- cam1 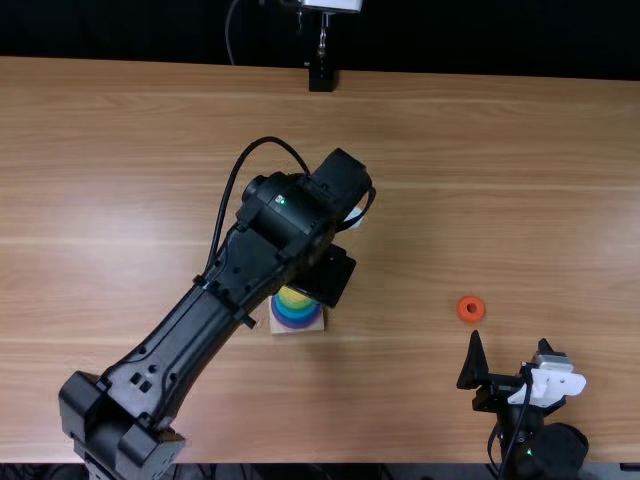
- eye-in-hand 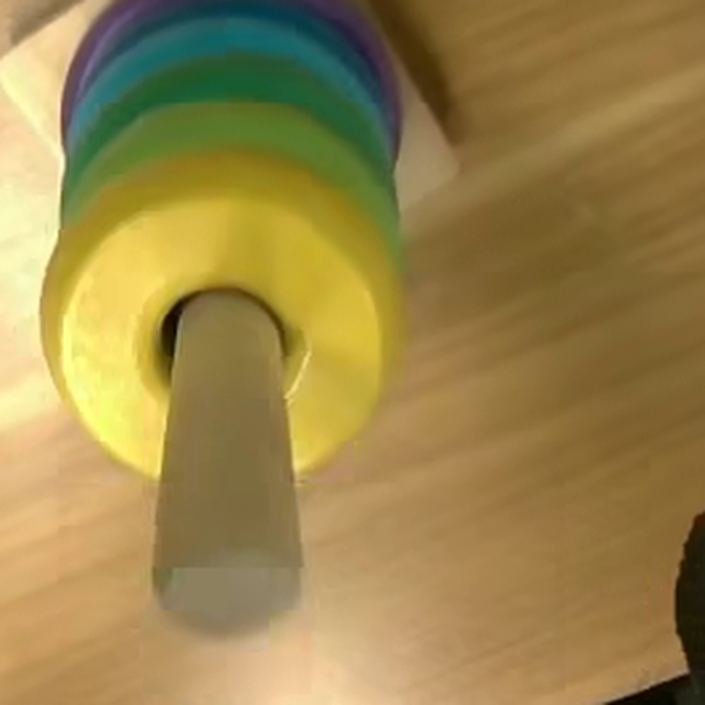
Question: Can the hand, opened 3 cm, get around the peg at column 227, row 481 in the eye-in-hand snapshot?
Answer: yes

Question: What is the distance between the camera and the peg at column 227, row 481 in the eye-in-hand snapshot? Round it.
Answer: Roughly 10 cm from the viewpoint.

